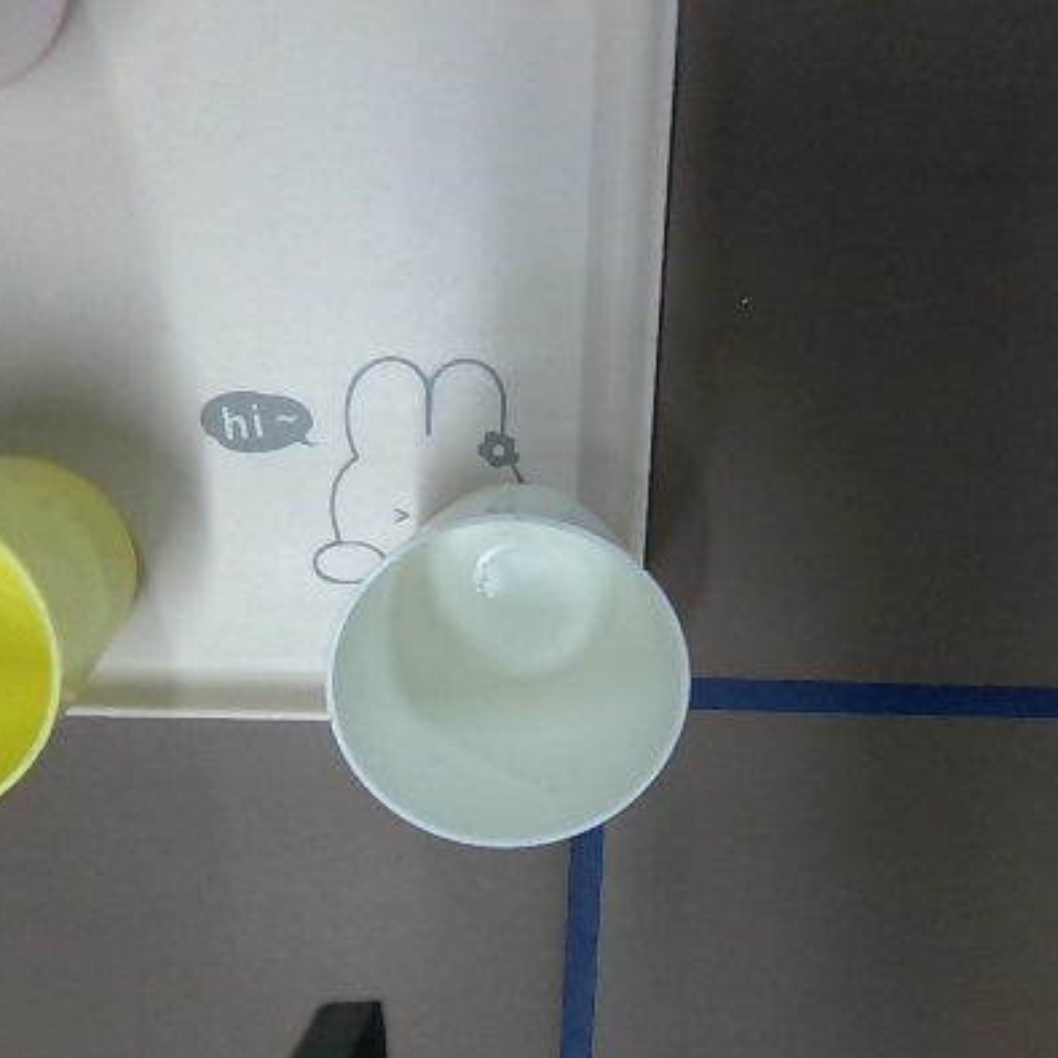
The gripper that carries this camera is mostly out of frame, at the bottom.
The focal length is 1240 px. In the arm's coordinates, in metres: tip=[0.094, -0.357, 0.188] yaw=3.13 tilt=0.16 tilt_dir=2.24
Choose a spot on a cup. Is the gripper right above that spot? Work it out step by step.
Cup: pixel (512, 654)
Spot straight below the gripper: (680, 716)
Offset right in the image ≈ -0.040 m
Offset up in the image ≈ -0.009 m (measured in the arm's xy plane; from this camera angle, the point appears above the landing spot)
Image right, in the arm's axes = (cos(yaw), sin(yaw)) = (cos(3.13), sin(3.13)) = (-1.000, 0.012)
Image up, in the arm's axes = (-sin(yaw), cos(yaw)) = (-0.012, -1.000)
Move = offset right * image right + offset up * image up = -0.040 * (-1.000, 0.012) + (-0.009) * (-0.012, -1.000) = (0.040, 0.009) m
New position = tip + move = (0.094, -0.357) + (0.040, 0.009) = (0.134, -0.348) m
Distance to move = sqrt(0.040^2 + 0.009^2) = 0.041 m
Lined up (within 0.02 m)? 0.041 >= 0.02, so no
